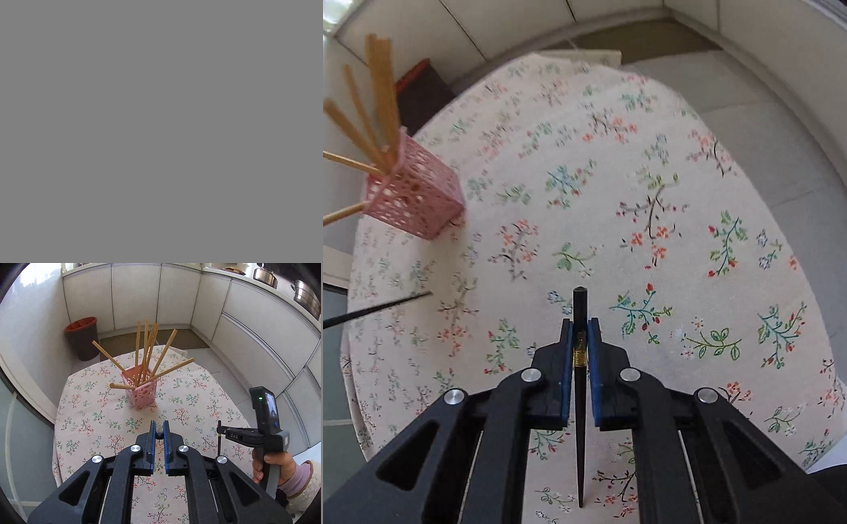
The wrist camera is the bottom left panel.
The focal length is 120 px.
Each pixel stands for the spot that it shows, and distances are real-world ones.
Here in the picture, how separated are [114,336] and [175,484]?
1223mm

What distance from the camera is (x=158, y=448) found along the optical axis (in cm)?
29.6

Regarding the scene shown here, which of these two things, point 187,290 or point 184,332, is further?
point 184,332

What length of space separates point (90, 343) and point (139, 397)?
2.436 feet

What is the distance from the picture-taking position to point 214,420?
35.3cm

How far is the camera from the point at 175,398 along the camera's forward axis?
1.277 ft

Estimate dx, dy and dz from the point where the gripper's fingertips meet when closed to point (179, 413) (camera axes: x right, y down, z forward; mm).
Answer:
(56, 23, 229)

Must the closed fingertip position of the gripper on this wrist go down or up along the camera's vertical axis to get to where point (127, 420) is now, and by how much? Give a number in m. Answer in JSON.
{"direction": "down", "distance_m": 0.038}

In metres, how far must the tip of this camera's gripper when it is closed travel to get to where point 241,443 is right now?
0.143

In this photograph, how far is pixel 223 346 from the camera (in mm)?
875

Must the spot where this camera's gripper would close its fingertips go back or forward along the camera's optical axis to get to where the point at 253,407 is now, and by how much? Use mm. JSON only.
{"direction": "forward", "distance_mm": 35}

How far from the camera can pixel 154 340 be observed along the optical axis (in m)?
0.293

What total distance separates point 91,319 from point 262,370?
1284mm

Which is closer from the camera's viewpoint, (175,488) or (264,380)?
(175,488)

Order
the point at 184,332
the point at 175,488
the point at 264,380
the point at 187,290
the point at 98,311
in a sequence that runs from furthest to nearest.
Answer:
the point at 184,332 > the point at 187,290 > the point at 98,311 > the point at 264,380 > the point at 175,488

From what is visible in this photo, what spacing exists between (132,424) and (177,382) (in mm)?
210

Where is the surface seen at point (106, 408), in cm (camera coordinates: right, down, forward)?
(-16.6, 4.1, 34.8)

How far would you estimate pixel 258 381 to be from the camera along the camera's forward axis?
634 millimetres

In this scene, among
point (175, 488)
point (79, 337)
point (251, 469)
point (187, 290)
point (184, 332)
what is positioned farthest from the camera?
point (184, 332)

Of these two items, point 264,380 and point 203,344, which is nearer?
point 264,380

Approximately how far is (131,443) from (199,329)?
47.87 inches

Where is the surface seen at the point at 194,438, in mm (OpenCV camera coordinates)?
(93, 122, 318)

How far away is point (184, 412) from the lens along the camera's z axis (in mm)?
364

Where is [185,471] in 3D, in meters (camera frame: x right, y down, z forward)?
(0.015, 0.049, 0.066)

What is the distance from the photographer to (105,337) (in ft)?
3.334

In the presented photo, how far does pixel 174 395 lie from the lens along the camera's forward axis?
0.396m

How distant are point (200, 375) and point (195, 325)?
3.081 feet
